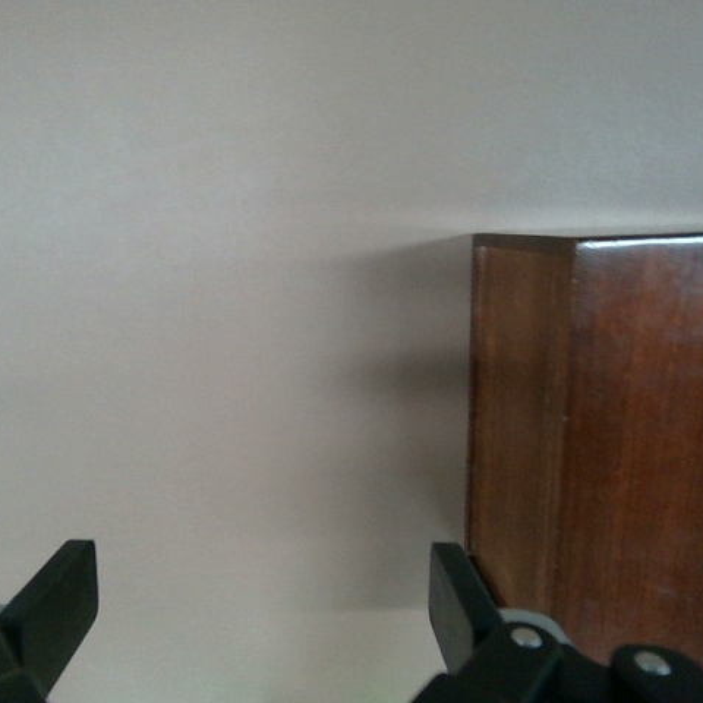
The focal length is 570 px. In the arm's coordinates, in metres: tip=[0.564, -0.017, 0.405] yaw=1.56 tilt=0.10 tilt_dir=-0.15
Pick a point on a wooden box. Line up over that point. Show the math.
Wooden box: pixel (614, 508)
Spot straight below the gripper: (294, 344)
Error right in the picture ≈ 0.215 m
Error up in the picture ≈ -0.081 m
Picture right, in the arm's axes = (cos(yaw), sin(yaw)) = (cos(1.56), sin(1.56)) = (0.011, 1.000)
Picture up, in the arm's axes = (-sin(yaw), cos(yaw)) = (-1.000, 0.011)
Move = error right * picture right + error up * picture up = 0.215 * (0.011, 1.000) + (-0.081) * (-1.000, 0.011) = (0.083, 0.214) m
New position = tip + move = (0.564, -0.017) + (0.083, 0.214) = (0.647, 0.197) m
Distance to move = sqrt(0.083^2 + 0.214^2) = 0.230 m
Already lined up (within 0.02 m)? 0.230 >= 0.02, so no
